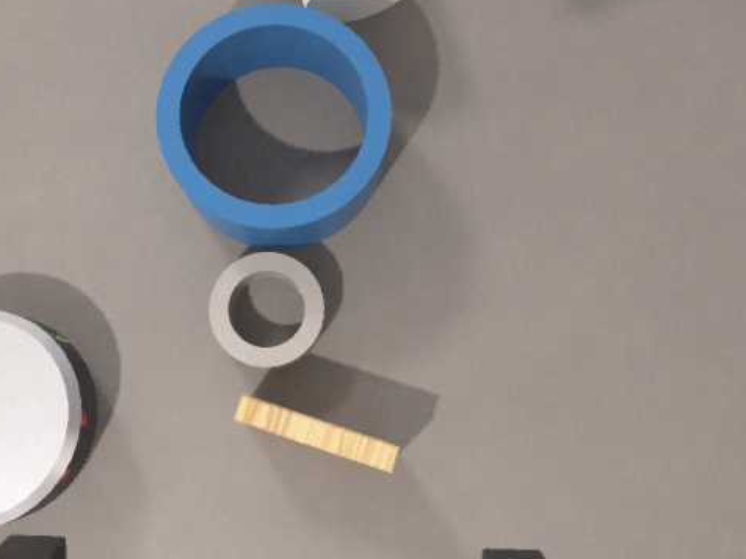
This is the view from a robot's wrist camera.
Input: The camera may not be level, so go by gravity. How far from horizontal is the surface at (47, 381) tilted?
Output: approximately 0 deg
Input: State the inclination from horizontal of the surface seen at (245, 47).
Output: approximately 90 deg
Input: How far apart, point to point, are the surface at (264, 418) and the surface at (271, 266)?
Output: approximately 6 centimeters
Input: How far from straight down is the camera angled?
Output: approximately 8 deg
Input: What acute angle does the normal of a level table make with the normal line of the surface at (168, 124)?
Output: approximately 0 deg
